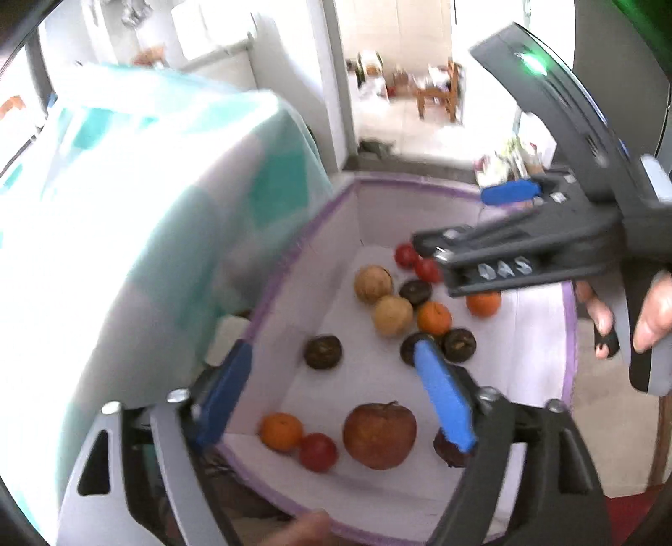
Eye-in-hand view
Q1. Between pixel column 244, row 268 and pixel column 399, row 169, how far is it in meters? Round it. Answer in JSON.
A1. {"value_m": 1.25}

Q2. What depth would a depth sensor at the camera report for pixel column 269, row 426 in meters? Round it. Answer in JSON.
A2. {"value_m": 0.22}

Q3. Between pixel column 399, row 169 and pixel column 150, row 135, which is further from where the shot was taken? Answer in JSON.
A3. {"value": "pixel column 399, row 169"}

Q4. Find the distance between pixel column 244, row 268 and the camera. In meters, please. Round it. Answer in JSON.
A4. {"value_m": 0.22}

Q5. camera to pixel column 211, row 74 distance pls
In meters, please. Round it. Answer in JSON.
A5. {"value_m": 0.66}

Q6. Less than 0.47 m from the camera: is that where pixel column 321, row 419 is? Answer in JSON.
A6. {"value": true}

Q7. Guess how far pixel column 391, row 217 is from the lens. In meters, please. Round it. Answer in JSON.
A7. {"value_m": 0.33}

